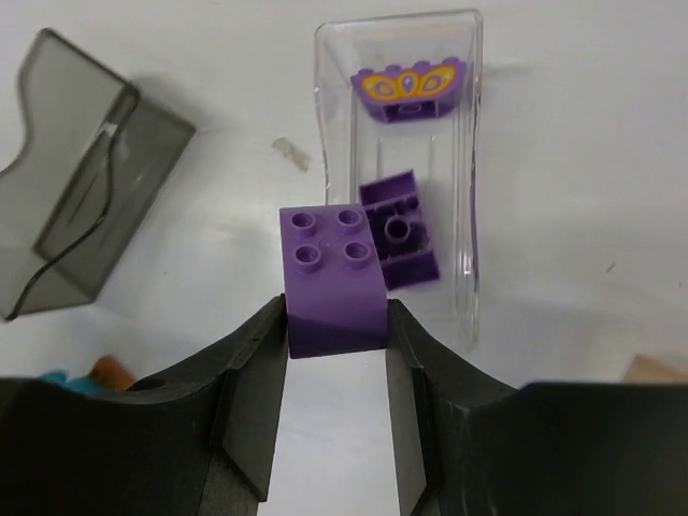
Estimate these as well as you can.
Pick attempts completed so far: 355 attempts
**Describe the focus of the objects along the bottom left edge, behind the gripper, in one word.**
Blurry

**How far is the grey container at (x=86, y=204) located from point (x=616, y=363)? (Unit: cm)**
36.8 cm

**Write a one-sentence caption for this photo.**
A gripper holds a purple toy brick above a clear bin with more purple bricks inside.

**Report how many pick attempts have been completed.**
355 attempts

**Need depth of the grey container at (x=86, y=204) from the camera. (Unit: cm)**
31.1 cm

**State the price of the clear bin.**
Can't tell from the photo.

